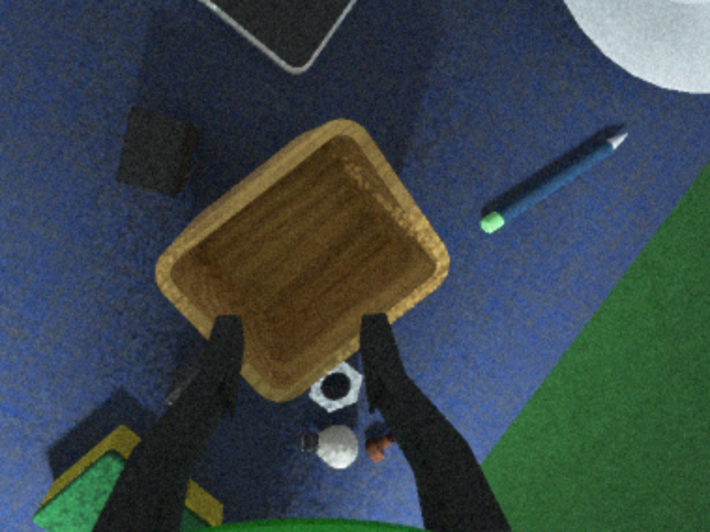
### How much distance lies between the block near column 156, row 152 and the bolt near column 379, row 446, point to point? Roughly is fine. Tell me briefly.
roughly 239 mm

### How long would a straight line from the nut near column 338, row 390 to the bin near column 306, row 257 be? Roughly is fine. Tell me briefly.
roughly 95 mm

### For this photo, is the bolt near column 379, row 446 or the block near column 156, row 152 closer to the camera? Tell me briefly.
The block is nearer the lens.

### What's the distance to the bulb near column 330, row 444 from the camera position? Roughly is fine. Tell me briefly.
I'd say 267 mm.

